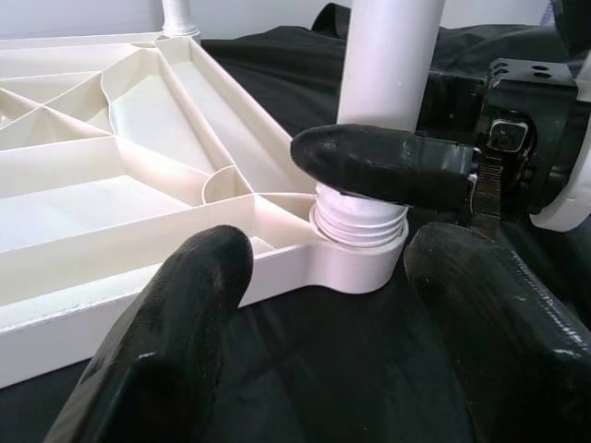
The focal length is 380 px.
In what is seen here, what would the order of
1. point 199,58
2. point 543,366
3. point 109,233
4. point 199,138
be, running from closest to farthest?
1. point 543,366
2. point 109,233
3. point 199,138
4. point 199,58

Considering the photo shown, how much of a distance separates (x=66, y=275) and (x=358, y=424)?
0.098m

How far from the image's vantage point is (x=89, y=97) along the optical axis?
0.210 m

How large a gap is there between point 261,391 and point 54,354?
0.055m

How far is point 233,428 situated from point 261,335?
0.095 ft

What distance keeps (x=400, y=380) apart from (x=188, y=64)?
11.35 inches

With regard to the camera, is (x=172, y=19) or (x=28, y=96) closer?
(x=28, y=96)

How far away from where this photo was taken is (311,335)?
4.69 inches

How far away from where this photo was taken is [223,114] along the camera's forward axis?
22.3 centimetres

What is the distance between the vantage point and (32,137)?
172 mm

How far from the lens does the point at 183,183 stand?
150 mm

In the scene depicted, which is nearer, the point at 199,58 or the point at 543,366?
the point at 543,366

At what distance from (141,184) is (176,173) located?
2.6 centimetres

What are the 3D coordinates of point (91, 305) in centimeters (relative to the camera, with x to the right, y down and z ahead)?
(-4.8, 2.0, 8.8)

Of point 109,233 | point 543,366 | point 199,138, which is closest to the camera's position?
point 543,366

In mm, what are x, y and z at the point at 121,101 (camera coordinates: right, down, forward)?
(-110, -77, 236)

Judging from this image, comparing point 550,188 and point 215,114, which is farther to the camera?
point 215,114

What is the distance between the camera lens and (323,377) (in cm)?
10.9

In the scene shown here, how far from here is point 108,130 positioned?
0.207 meters

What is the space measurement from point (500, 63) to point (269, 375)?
0.141 metres

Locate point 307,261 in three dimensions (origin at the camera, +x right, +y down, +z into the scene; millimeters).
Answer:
(4, 13, 122)

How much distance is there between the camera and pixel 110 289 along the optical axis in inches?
4.68

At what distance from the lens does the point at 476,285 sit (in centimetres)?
6.7
